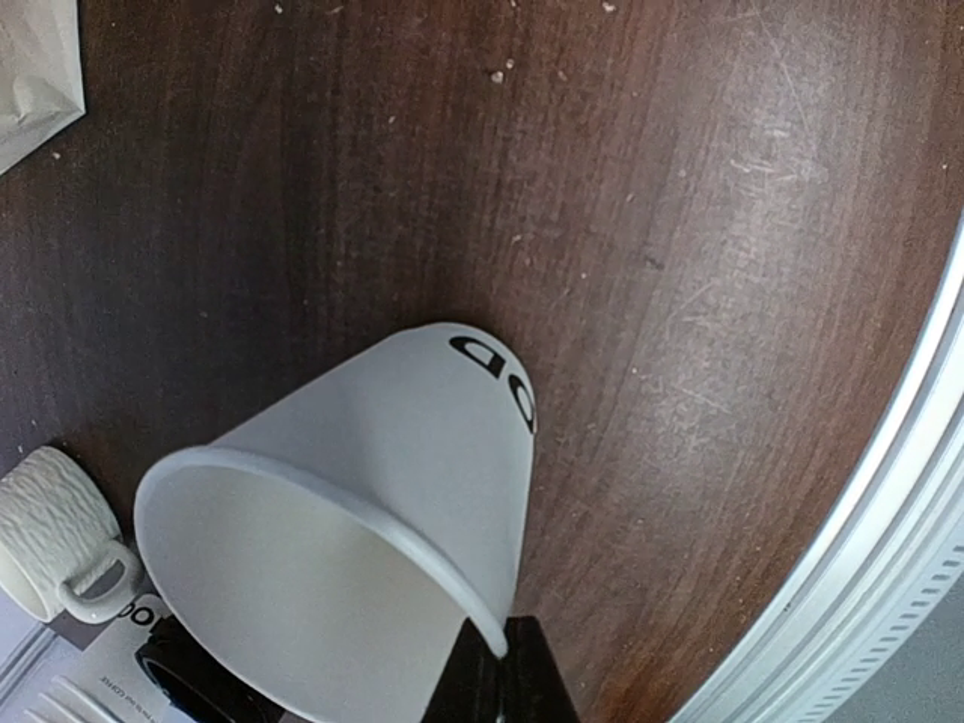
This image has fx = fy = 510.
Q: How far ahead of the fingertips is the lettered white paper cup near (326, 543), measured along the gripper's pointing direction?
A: around 4.2 centimeters
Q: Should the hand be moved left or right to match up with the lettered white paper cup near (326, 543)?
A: left
